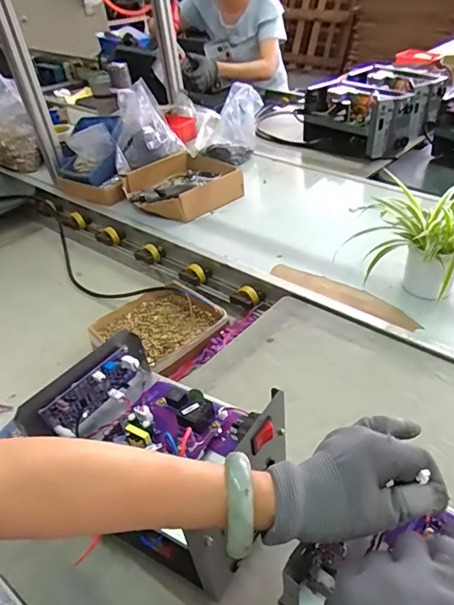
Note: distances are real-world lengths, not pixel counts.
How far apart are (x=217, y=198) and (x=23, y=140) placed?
0.715m

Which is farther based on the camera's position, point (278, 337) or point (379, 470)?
point (278, 337)

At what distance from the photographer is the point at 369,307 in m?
0.800

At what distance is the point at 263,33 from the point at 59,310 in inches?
58.39

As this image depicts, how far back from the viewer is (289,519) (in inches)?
11.35

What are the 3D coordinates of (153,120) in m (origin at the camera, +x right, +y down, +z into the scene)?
(-0.188, -0.481, 1.293)

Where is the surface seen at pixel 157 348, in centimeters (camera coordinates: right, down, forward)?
(-12.7, 9.0, 87.2)

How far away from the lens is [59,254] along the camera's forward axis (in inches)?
49.92

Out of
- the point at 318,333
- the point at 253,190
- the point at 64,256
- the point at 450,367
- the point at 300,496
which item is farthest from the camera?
the point at 253,190

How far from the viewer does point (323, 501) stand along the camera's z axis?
0.942ft

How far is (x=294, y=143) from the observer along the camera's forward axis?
145.9cm

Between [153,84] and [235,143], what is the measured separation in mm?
376

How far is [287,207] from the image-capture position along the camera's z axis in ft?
4.607

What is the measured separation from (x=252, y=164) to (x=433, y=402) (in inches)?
39.34

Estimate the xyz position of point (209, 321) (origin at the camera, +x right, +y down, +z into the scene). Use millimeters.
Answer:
(-32, 40, 908)

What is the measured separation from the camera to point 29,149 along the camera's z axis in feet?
4.899

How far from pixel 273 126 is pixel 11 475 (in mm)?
1529

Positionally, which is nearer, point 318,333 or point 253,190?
point 318,333

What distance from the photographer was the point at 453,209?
2.546 ft

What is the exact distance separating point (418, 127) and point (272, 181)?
1.667 feet

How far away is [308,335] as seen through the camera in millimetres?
773

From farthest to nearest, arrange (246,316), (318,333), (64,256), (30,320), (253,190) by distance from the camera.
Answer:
(253,190) > (64,256) > (30,320) > (246,316) > (318,333)

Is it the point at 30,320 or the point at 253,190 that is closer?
the point at 30,320
